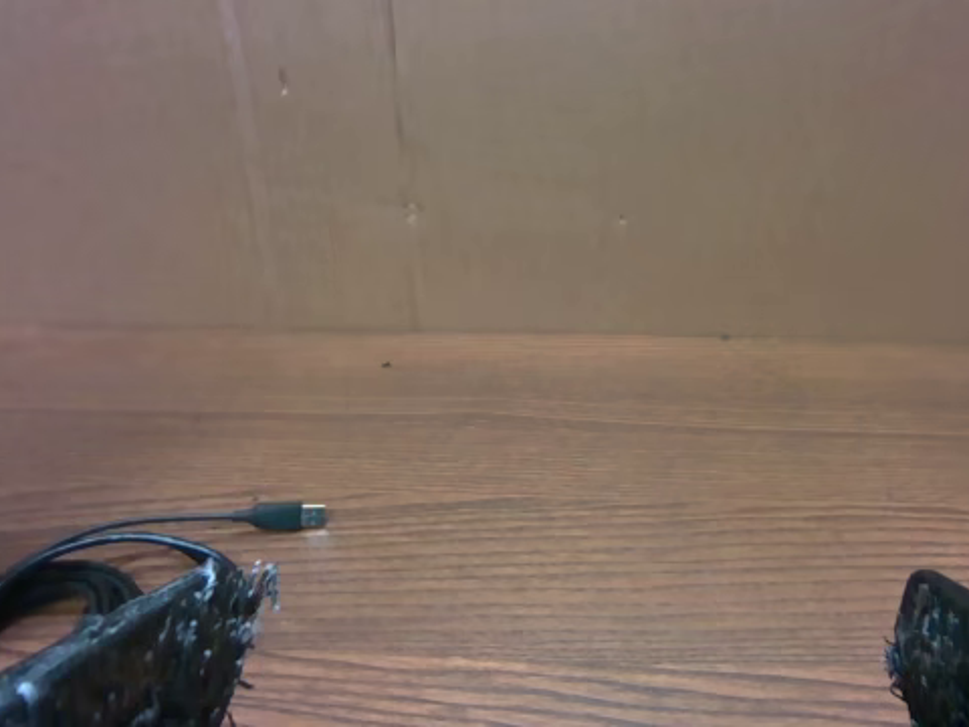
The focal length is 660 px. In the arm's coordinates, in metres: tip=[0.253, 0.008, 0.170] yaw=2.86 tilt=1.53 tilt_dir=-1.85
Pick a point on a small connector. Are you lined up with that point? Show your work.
Small connector: pixel (275, 515)
Where the gripper would land, going straight down: below the image
Error right in the image ~ -0.183 m
Error up in the image ~ 0.237 m
Image right, in the arm's axes = (cos(yaw), sin(yaw)) = (cos(2.86), sin(2.86)) = (-0.961, 0.278)
Image up, in the arm's axes = (-sin(yaw), cos(yaw)) = (-0.278, -0.961)
Move = error right * image right + error up * image up = -0.183 * (-0.961, 0.278) + 0.237 * (-0.278, -0.961) = (0.110, -0.279) m
New position = tip + move = (0.253, 0.008) + (0.110, -0.279) = (0.363, -0.271) m
Length of the move = sqrt(0.110**2 + (-0.279)**2) = 0.300 m
Lined up (within 0.02 m)? 0.300 >= 0.02, so no
